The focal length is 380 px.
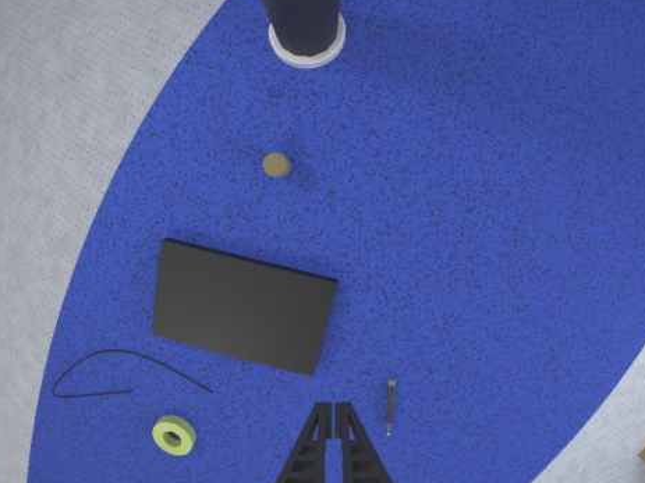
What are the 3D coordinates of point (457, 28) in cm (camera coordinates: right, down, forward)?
(16.8, -27.7, 40.7)

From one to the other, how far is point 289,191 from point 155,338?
0.907 feet

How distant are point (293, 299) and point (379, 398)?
192 millimetres

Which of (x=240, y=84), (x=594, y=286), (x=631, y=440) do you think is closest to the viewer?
(x=240, y=84)

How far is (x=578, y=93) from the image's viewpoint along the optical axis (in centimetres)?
41.3

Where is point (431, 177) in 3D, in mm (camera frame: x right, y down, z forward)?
(131, -79, 438)

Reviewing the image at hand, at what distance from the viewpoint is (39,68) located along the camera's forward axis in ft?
3.50

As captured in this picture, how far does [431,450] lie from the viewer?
50.0 centimetres

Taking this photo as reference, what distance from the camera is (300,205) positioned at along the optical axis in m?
0.45

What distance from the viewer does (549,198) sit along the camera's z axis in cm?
43.8

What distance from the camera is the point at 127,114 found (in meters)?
1.10

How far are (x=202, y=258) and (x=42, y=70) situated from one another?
132.6 centimetres

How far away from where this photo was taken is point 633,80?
40.3 cm

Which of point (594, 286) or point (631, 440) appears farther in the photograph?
point (631, 440)

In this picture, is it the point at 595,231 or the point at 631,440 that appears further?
the point at 631,440

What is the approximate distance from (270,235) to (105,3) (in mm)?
1285

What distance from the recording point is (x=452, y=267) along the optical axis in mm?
455
